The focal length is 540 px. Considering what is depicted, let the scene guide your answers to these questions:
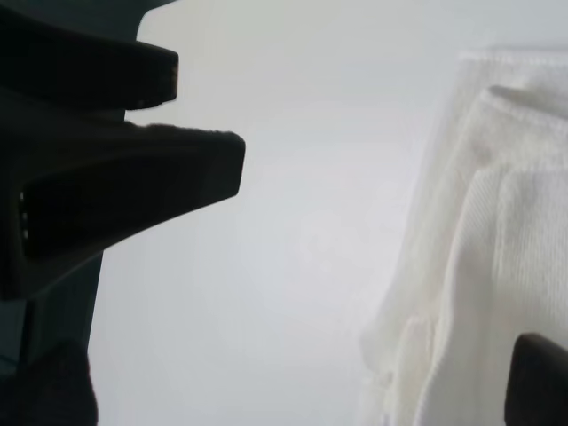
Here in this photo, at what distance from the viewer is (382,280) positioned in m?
0.305

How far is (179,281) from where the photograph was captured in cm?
49.4

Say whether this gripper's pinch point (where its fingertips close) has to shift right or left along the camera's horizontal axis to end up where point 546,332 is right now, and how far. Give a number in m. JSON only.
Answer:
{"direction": "right", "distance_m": 0.109}

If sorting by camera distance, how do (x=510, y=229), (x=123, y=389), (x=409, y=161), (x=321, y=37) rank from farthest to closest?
(x=123, y=389) → (x=321, y=37) → (x=409, y=161) → (x=510, y=229)

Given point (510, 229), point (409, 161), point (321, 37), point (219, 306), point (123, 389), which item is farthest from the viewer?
point (123, 389)

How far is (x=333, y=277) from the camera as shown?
0.337 metres

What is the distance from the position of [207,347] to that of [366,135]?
233mm

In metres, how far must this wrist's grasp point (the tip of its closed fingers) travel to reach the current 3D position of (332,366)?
0.224

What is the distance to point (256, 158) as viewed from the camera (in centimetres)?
40.8

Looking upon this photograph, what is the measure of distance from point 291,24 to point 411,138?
5.61 inches

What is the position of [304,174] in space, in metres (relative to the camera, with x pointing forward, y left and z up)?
(0.363, -0.013, 0.027)

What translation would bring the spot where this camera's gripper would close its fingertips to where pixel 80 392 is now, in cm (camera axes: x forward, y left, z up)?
(-1.2, 4.3, -0.6)

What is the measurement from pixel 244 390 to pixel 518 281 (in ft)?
0.768

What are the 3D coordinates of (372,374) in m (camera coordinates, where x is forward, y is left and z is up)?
(0.306, -0.049, -0.090)

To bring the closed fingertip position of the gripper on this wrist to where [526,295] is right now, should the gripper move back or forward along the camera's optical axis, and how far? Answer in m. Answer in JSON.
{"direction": "forward", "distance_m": 0.120}

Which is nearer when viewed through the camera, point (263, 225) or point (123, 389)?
point (263, 225)

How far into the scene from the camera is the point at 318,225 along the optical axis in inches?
13.76

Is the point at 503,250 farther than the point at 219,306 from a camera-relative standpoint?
No

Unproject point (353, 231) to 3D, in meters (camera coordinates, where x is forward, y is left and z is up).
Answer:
(0.325, -0.041, -0.010)

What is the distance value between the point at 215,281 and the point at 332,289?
141 millimetres

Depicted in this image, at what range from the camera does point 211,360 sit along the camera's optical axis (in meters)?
0.445

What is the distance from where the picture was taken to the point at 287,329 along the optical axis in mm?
369

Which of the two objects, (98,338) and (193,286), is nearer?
(193,286)

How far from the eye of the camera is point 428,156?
287 millimetres

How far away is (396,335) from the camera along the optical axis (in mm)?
294

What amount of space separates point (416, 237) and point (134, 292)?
37.0 cm

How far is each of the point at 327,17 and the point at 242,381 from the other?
266mm
